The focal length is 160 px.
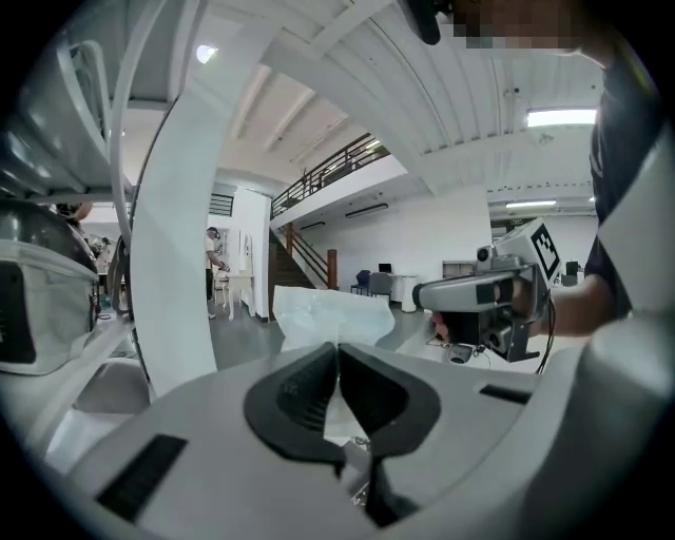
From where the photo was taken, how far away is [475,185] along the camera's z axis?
2.331 metres

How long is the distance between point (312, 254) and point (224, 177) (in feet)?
16.578

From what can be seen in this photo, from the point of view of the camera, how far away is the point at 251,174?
5.330 m

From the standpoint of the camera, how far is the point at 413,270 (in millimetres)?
3308

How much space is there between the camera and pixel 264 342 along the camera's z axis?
5.701ft

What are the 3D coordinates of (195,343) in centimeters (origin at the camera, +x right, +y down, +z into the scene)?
(-53.6, 29.2, 46.2)

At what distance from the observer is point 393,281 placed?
11.806 feet

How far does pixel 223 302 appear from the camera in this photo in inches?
129.42

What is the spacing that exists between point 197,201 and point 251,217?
9.318 ft

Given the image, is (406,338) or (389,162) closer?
(406,338)

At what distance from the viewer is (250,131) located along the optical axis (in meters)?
4.205

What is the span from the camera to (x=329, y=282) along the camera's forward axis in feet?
11.432

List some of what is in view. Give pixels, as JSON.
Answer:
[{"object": "packet", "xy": [334, 315]}]

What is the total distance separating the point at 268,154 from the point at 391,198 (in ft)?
17.588

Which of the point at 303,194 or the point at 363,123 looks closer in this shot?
the point at 363,123

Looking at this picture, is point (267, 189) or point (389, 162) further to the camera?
point (267, 189)

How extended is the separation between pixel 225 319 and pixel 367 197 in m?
3.927

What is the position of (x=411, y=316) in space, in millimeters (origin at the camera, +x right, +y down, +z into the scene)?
(1391, 895, 2658)
